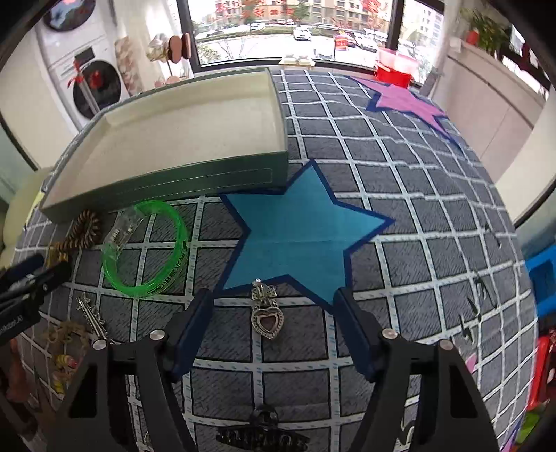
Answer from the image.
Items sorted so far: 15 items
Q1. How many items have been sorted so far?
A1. 15 items have been sorted so far.

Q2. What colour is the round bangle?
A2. Bright green

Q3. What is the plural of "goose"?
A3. The plural of "goose" is "geese".

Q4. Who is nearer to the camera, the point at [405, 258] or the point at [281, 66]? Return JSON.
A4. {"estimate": "point at [405, 258]"}

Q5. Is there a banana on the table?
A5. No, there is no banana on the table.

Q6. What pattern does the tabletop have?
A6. The tabletop has a grid of dark tiles with pale lines between them.

